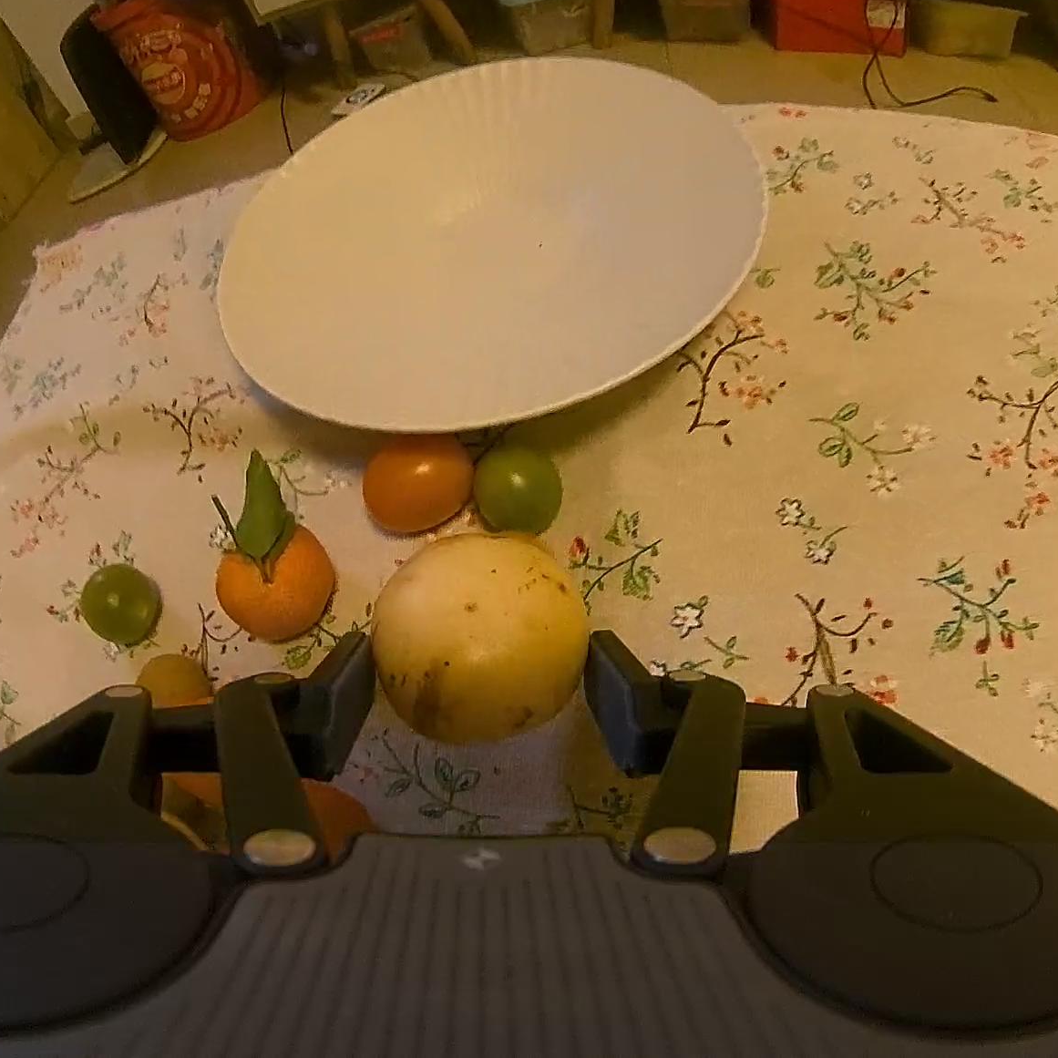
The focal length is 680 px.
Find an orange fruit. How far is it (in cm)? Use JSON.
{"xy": [273, 611], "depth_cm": 19.8}
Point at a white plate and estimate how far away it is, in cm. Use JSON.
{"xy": [501, 241], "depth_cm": 26.9}
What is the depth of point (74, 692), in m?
0.23
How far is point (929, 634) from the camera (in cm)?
15.6
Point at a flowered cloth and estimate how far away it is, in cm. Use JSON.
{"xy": [921, 476], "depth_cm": 17.8}
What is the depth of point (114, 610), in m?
0.22
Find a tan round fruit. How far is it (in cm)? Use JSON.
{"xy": [481, 631], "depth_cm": 12.2}
